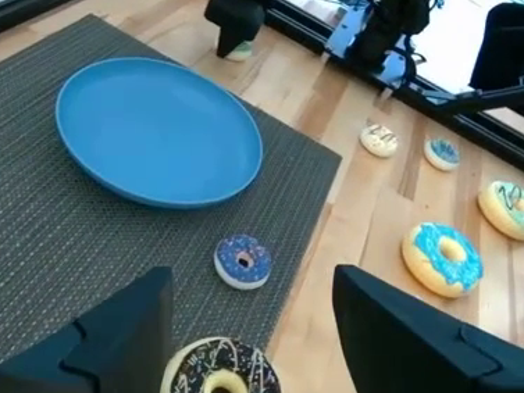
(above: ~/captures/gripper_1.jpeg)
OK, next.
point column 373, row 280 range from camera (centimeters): 9.8
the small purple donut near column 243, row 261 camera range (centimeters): 38.6
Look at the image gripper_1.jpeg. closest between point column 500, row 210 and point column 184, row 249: point column 184, row 249
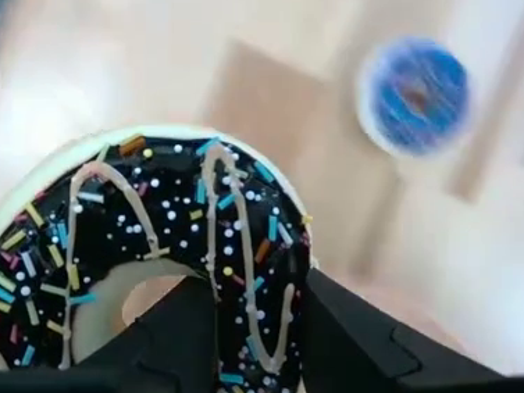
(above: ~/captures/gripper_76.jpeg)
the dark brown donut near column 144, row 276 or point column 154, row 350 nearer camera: point column 154, row 350
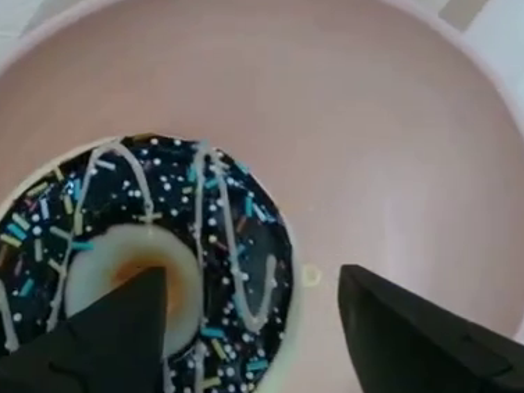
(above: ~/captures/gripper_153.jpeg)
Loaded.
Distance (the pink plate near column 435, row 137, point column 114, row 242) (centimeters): 10.5
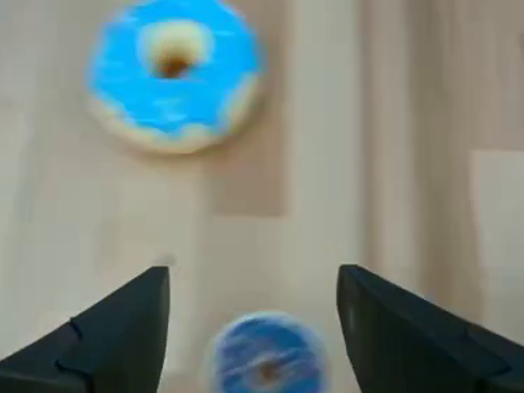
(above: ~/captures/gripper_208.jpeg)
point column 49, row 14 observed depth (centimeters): 24.9
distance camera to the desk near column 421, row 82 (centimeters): 23.8
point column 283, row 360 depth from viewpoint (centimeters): 18.3
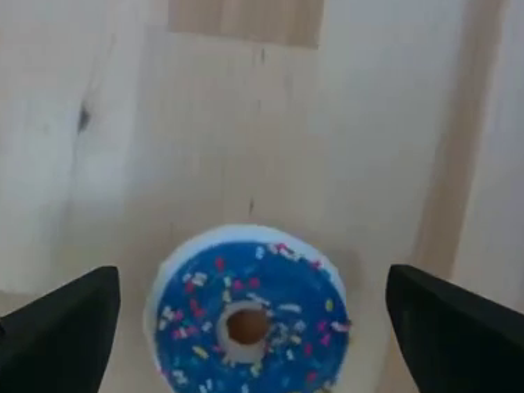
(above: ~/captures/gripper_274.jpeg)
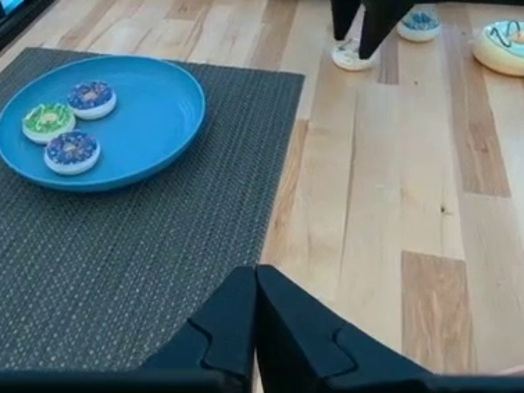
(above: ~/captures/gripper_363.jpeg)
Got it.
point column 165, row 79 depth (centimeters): 47.1
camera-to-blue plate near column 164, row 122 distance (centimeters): 43.5
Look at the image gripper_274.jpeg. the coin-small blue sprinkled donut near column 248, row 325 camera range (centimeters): 10.3
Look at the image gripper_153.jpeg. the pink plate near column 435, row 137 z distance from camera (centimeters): 14.9
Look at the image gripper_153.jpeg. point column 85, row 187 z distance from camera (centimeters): 10.0
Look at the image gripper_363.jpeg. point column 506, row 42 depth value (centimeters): 52.0
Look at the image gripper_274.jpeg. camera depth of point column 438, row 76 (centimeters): 11.5
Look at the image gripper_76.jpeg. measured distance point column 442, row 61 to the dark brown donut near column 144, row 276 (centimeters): 16.2
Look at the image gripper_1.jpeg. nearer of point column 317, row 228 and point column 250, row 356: point column 250, row 356
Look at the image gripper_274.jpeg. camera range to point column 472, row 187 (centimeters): 11.8
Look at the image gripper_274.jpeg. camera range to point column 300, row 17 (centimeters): 11.3
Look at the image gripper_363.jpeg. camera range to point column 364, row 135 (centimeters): 45.1
